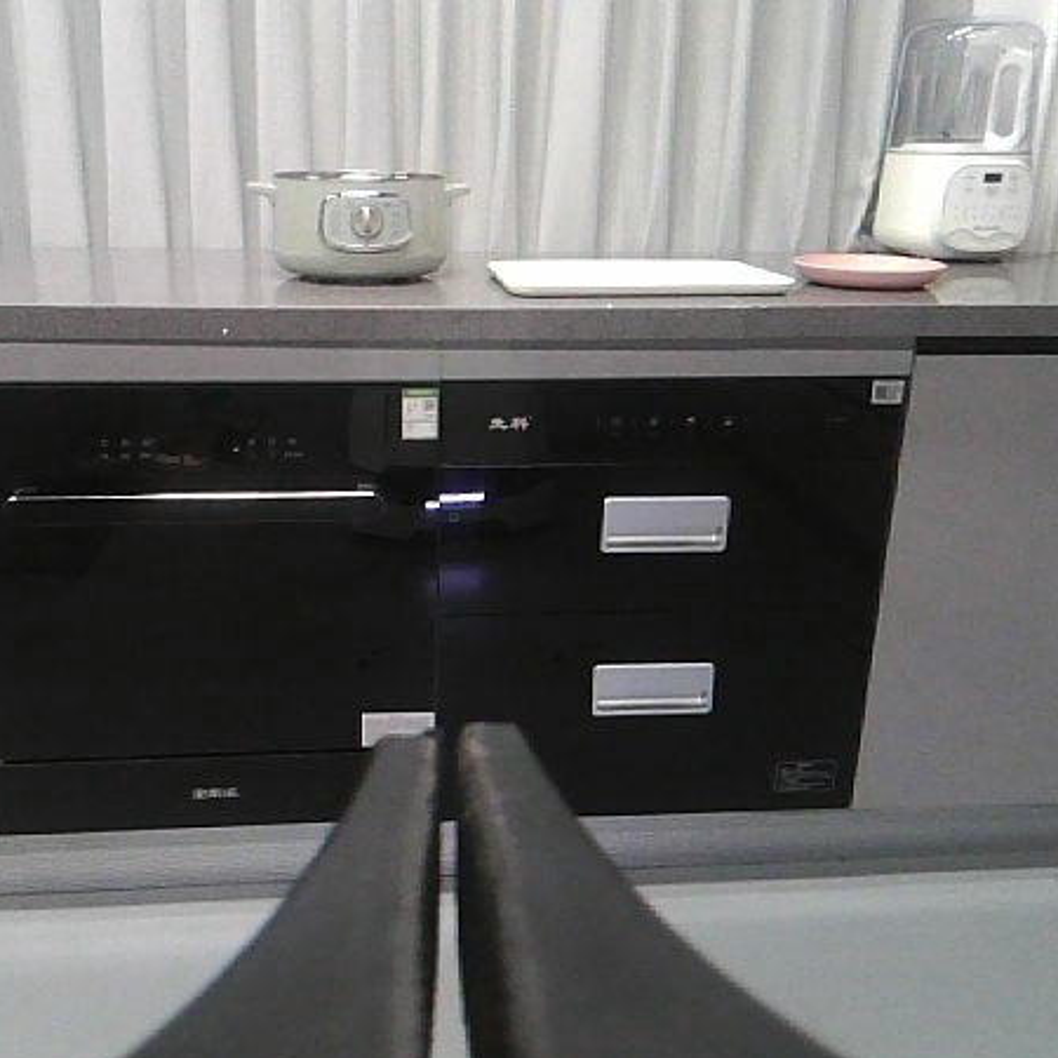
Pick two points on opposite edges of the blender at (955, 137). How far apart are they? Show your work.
Real size ~ 22.3 cm
Opposite edges: (887, 131), (1034, 145)
Size in pixels = sqrt((1034 - 887)**2 + (145 - 131)**2) = 148 px
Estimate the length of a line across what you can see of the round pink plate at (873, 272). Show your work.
Real size ~ 17.6 cm
Opposite edges: (800, 272), (941, 272)
Size in pixels = 941 - 800 = 141 px
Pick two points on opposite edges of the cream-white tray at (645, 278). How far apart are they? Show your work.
Real size ~ 39.9 cm
Opposite edges: (492, 278), (795, 278)
Size in pixels = 795 - 492 = 303 px
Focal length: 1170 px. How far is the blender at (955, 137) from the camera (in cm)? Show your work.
Distance from the camera = focal length * real size / size in pixels = 1170 * 22.3 / 148 = 176.3 cm
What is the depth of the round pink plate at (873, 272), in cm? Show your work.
Distance from the camera = focal length * real size / size in pixels = 1170 * 17.6 / 141 = 146.0 cm
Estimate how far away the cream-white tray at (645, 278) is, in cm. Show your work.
Distance from the camera = focal length * real size / size in pixels = 1170 * 39.9 / 303 = 154.1 cm
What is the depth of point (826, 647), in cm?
157.3
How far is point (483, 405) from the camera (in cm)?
142.3
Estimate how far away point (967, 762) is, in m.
1.650
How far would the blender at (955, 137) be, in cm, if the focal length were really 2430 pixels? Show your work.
Distance from the camera = focal length * real size / size in pixels = 2430 * 22.3 / 148 = 366.1 cm
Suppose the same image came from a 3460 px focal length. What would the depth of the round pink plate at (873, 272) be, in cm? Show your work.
Distance from the camera = focal length * real size / size in pixels = 3460 * 17.6 / 141 = 431.9 cm
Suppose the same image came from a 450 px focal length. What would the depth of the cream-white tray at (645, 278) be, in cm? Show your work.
Distance from the camera = focal length * real size / size in pixels = 450 * 39.9 / 303 = 59.3 cm
